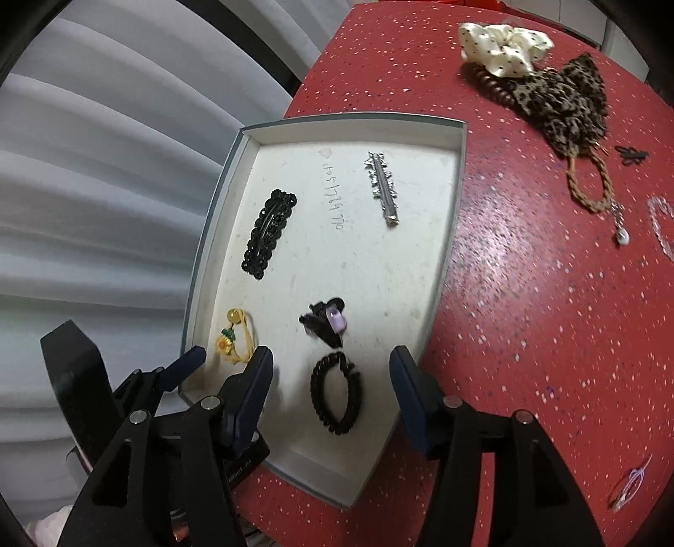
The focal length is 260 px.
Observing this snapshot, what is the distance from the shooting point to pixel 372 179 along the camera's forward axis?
0.191 metres

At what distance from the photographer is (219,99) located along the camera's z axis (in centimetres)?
31.3

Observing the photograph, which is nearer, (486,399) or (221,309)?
(486,399)

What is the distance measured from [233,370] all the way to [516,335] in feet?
0.824

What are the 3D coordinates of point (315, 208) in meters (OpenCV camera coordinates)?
(-0.012, -0.067, 0.212)

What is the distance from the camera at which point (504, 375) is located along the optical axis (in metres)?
0.141

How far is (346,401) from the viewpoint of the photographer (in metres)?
0.186

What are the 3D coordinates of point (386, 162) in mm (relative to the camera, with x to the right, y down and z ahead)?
(45, -99, 186)

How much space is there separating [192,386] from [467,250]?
0.982ft

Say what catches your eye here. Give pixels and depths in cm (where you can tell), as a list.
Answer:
- red table (548, 315): 13.0 cm
- braided cord (589, 189)
- yellow sunflower hair tie (225, 343)
- white tray (442, 258)
- white dotted scrunchie (505, 46)
- black spiral hair tie (334, 396)

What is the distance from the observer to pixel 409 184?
17.9 cm

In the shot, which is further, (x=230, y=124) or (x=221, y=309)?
(x=230, y=124)

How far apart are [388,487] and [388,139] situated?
28.9 cm

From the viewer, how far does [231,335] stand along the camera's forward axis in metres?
0.239

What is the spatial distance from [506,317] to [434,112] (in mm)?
177

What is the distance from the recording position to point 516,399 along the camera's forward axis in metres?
0.134

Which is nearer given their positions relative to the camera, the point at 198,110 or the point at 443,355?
the point at 443,355

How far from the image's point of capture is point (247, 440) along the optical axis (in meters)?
0.074
